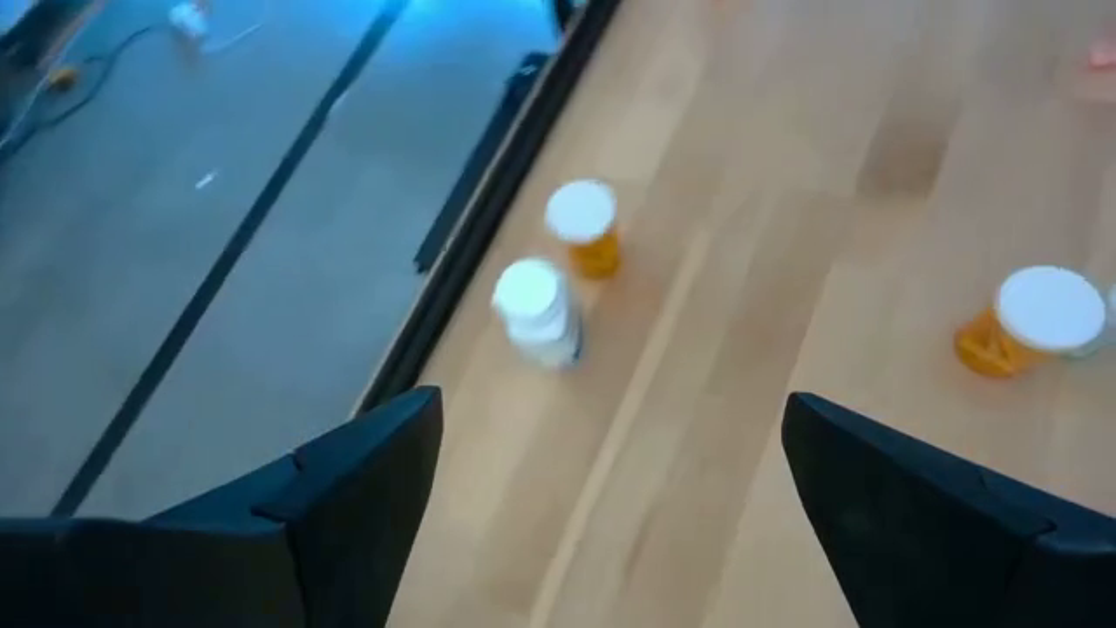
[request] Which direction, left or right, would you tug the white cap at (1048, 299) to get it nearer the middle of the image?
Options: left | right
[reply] left
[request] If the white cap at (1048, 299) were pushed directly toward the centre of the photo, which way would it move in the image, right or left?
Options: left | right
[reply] left
